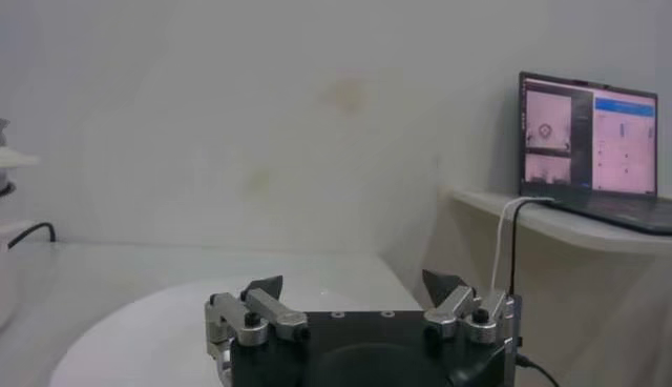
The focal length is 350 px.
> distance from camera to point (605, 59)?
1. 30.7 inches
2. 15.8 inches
1
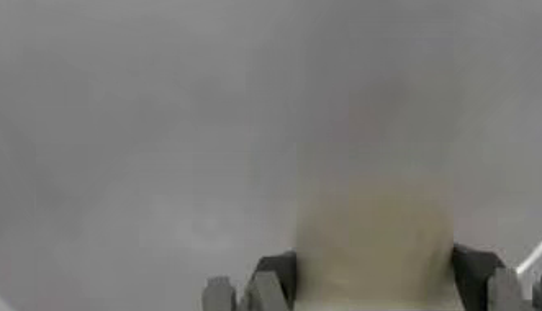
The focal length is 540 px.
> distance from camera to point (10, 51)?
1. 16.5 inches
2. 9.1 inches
2
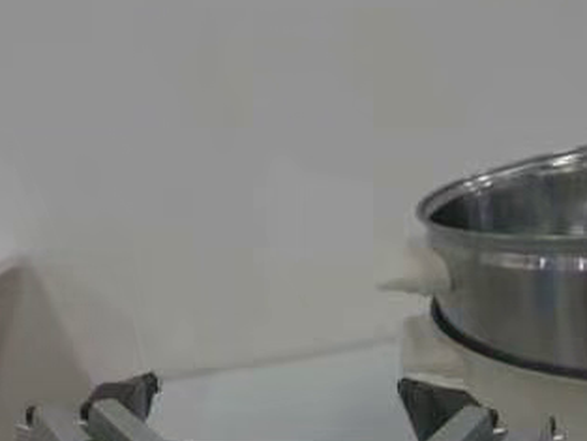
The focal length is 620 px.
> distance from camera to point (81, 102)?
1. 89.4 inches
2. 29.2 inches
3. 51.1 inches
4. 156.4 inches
2
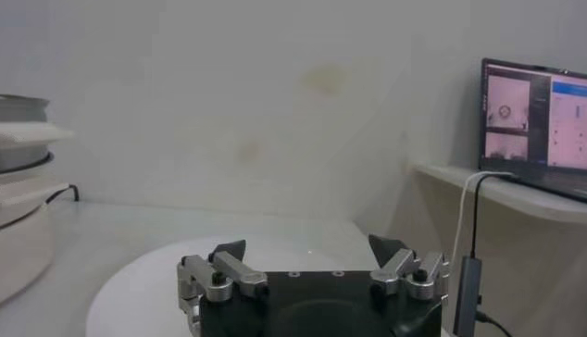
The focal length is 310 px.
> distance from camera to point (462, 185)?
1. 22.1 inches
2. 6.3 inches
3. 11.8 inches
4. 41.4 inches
1
